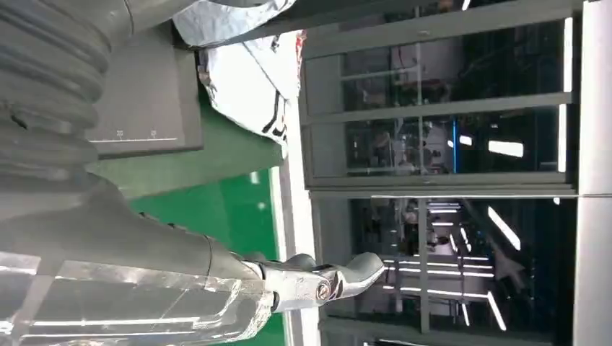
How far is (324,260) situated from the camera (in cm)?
274.1

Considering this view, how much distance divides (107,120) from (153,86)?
7.6 centimetres

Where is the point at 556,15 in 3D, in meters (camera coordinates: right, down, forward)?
(1.461, -0.941, 1.817)

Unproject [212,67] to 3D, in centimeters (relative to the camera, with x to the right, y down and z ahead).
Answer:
(-13.7, -15.5, 44.5)

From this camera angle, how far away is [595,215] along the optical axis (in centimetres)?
184.2

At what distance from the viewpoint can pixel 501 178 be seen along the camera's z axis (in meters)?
2.062

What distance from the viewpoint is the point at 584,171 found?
1827 mm

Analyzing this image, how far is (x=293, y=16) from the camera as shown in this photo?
0.342 metres

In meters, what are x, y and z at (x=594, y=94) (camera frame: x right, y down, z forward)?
(1.631, -0.460, 1.763)

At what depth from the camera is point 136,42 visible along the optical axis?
35.0 centimetres

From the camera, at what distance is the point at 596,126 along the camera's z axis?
5.834ft

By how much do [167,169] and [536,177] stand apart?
7.482 feet

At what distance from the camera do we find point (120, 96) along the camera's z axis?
0.329 meters

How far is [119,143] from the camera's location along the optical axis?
0.327 m
